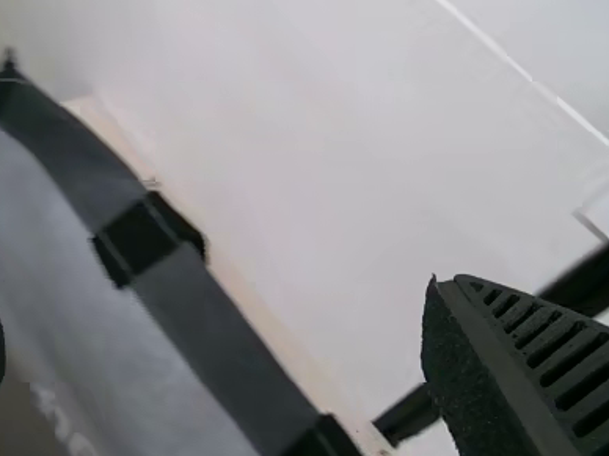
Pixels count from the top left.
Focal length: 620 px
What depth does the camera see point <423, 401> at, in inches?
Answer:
25.7in
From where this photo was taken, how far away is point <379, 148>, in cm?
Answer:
58.6cm
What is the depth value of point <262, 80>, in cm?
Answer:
64.7cm
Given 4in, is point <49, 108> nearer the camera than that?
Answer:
no
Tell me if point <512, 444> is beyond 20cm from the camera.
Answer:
no
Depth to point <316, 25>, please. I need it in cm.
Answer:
58.6cm
